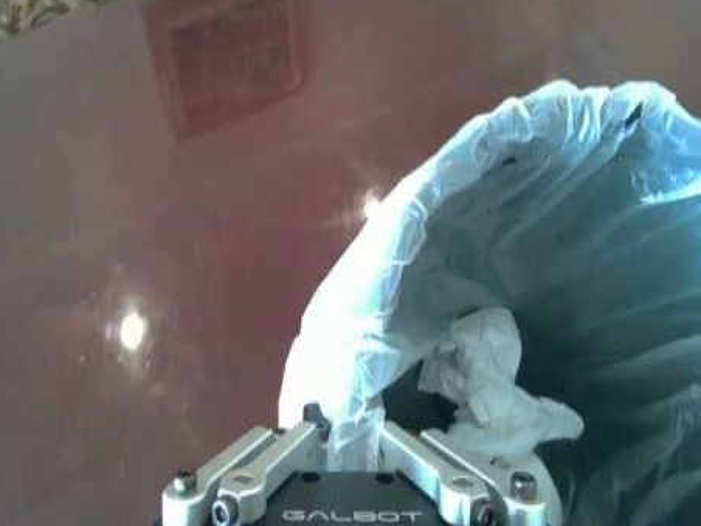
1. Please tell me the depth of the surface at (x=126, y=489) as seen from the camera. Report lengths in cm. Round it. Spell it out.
Forty-two centimetres
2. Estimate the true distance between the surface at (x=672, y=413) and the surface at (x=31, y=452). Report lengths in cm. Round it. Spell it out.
Forty-eight centimetres
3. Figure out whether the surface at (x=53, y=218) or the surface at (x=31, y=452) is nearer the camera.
The surface at (x=31, y=452)
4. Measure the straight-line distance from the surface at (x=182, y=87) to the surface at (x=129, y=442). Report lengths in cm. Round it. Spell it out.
Thirty-seven centimetres
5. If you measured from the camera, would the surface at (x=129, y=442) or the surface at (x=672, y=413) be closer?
The surface at (x=672, y=413)
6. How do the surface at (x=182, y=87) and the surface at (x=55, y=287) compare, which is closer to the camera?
The surface at (x=55, y=287)
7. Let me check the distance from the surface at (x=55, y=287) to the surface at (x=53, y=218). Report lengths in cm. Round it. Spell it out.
Eight centimetres
